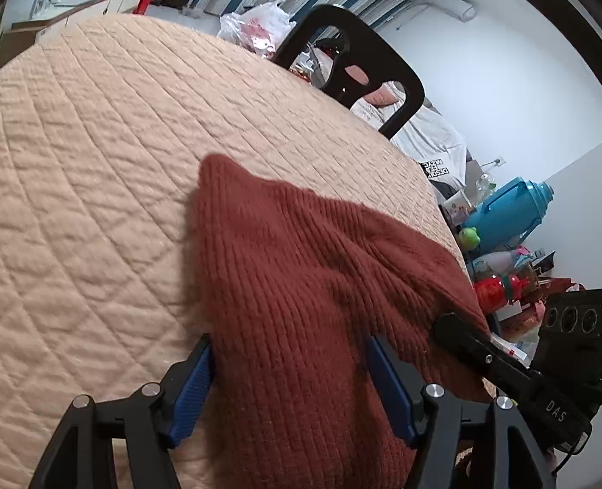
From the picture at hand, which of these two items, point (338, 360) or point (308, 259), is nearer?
point (338, 360)

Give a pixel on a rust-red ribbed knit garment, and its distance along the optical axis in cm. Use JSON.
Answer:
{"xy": [304, 299], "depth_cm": 11.8}

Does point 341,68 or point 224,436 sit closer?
point 224,436

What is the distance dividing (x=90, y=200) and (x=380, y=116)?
2.65 m

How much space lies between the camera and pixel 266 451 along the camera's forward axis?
0.267 feet

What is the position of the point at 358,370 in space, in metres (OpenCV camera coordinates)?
(0.028, 0.059, 0.111)

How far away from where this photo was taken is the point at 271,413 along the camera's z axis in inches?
3.52

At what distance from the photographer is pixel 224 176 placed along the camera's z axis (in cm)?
15.2

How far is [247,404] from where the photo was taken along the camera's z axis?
9.0 centimetres

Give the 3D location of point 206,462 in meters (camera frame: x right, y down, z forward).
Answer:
(-0.044, 0.101, 0.084)

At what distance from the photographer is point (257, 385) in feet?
0.31

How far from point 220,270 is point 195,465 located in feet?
0.32

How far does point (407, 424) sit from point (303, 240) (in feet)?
0.34

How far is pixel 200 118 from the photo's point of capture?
0.632ft

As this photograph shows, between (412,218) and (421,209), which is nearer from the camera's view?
(412,218)

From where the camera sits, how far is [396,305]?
12.8 cm

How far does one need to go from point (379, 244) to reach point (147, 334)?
5.31 inches

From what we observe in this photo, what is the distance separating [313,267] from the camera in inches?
5.30
